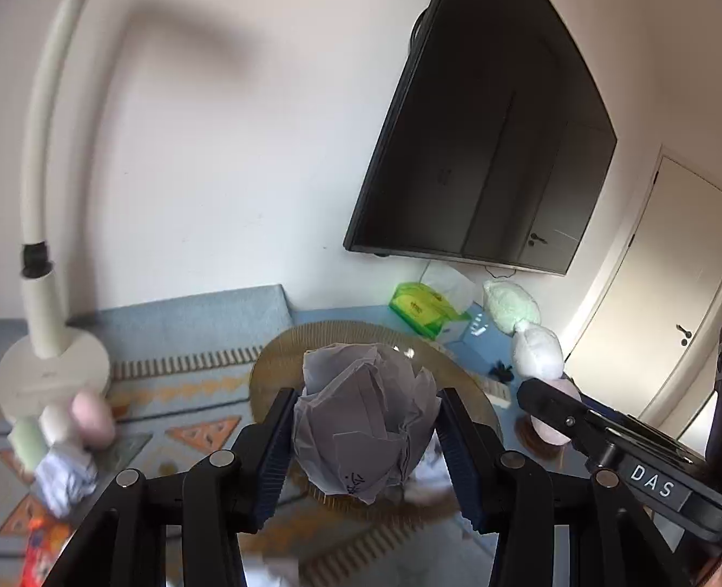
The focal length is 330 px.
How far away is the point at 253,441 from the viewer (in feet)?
0.28

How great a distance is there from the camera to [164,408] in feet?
0.94

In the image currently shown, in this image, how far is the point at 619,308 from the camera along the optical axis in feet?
6.34

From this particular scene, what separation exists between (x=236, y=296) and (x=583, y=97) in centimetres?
83.3

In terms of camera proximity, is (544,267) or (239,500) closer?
(239,500)

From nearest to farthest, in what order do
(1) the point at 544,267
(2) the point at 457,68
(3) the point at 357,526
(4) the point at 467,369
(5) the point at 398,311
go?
(3) the point at 357,526, (2) the point at 457,68, (4) the point at 467,369, (5) the point at 398,311, (1) the point at 544,267

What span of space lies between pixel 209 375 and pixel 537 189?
0.67 meters

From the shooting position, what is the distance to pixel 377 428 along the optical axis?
10.1 centimetres

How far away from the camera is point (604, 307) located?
79.76 inches

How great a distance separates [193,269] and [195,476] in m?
0.39

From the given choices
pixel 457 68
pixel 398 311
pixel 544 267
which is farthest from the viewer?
pixel 544 267

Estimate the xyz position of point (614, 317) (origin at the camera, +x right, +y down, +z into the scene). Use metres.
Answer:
(1.903, 0.157, 1.972)

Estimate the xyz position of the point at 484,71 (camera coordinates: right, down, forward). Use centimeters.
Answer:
(17.1, -31.3, 36.7)

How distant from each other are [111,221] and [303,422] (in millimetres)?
359

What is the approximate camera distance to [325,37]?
0.33m

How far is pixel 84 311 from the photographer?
32.1 centimetres

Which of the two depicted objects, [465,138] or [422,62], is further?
[465,138]

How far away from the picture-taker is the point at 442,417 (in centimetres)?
10.7

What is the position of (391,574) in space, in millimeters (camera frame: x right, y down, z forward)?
(25, 239, 208)

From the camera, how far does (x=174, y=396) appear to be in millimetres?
306

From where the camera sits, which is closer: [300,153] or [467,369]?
[300,153]

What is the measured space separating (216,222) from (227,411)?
0.23 m

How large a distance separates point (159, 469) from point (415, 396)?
0.854ft
